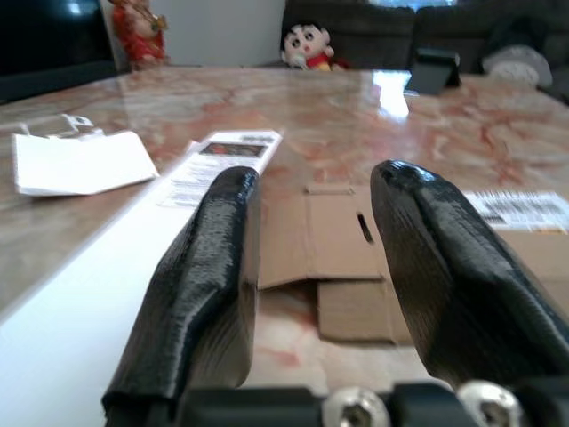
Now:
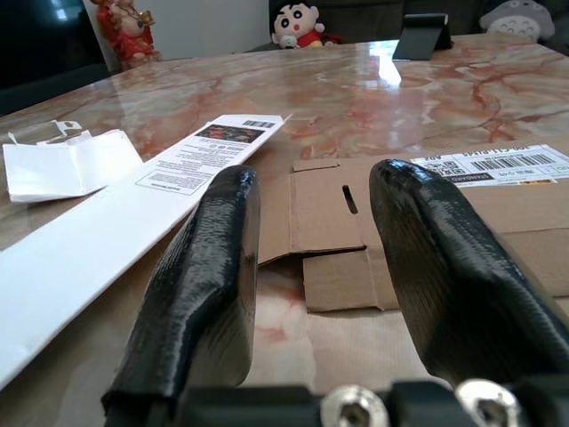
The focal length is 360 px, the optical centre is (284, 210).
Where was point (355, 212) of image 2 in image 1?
[370, 241]
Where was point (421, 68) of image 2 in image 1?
[430, 103]
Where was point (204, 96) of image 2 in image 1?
[216, 107]
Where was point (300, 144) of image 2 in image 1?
[313, 166]
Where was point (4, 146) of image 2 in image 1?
[16, 136]
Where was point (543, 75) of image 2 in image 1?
[547, 124]
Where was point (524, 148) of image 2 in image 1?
[534, 194]
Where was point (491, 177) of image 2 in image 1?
[503, 221]
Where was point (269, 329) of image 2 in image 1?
[281, 353]
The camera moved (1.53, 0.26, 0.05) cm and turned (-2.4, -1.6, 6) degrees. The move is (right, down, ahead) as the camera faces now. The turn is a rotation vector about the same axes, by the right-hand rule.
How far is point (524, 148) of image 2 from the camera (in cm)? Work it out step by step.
In image 1: (534, 194)
Lens distortion: small
Corrected for the turn = (534, 194) rotated by (2.4, 1.6, -6) degrees = (546, 151)
Shift in x = 546 - 524 = 22 px
Pixels from centre = 546 - 284 = 262 px
Depth = (focal length * move right - pixels from centre * move ahead) / shift = (360 * 1.53 - 262 * 0.05) / 22 = (550.8 - 13.1) / 22 = 537.7 / 22 = 24.4 cm
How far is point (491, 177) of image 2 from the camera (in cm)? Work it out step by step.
In image 1: (503, 221)
Lens distortion: small
Corrected for the turn = (503, 221) rotated by (2.4, 1.6, -6) degrees = (516, 182)
Shift in x = 516 - 491 = 25 px
Pixels from centre = 516 - 284 = 232 px
Depth = (focal length * move right - pixels from centre * move ahead) / shift = (360 * 1.53 - 232 * 0.05) / 25 = (550.8 - 11.6) / 25 = 539.2 / 25 = 21.6 cm
